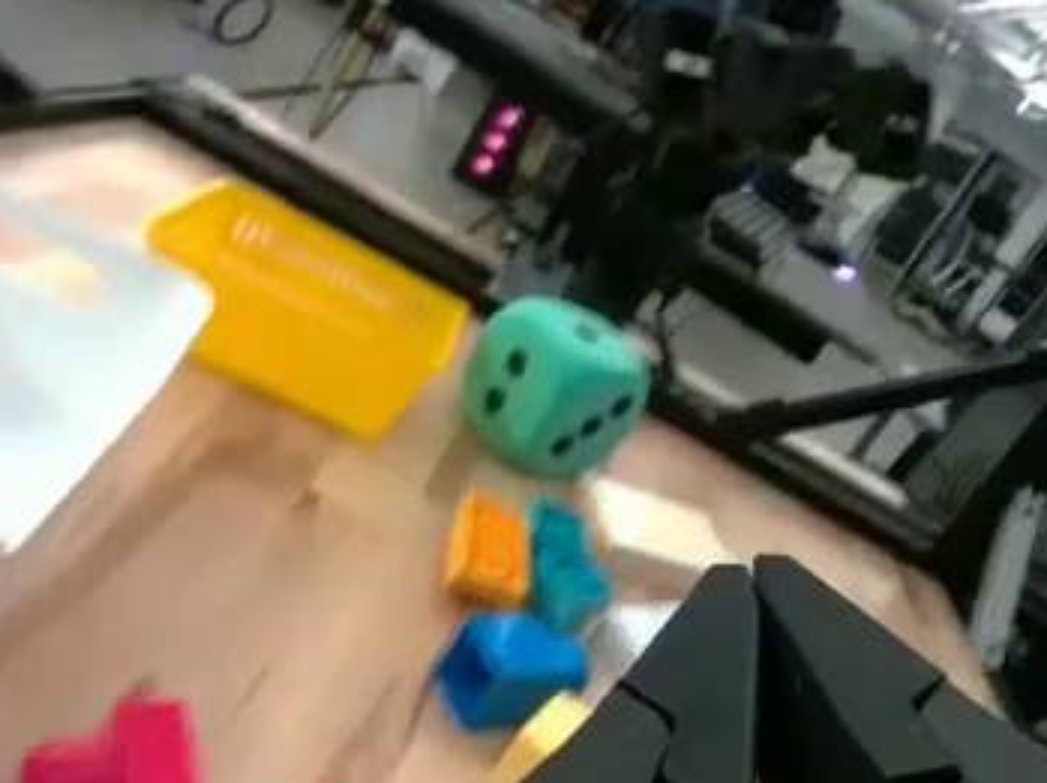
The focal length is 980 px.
In a nearest-first ordering of the teal die at pixel (556, 370) and the block at pixel (508, 664) by distance from the camera, would placing the block at pixel (508, 664) second be wrong or correct?
wrong

Would lifting the yellow bin at pixel (334, 328) straight up in the picture leave it on the right side of the image?
no

Reading the image from its top edge downward, does the teal die at pixel (556, 370) come after the block at pixel (508, 664)?
no

If the photo were read like a map with north at the top, which of the block at pixel (508, 664) or the teal die at pixel (556, 370) would be further south?
the block

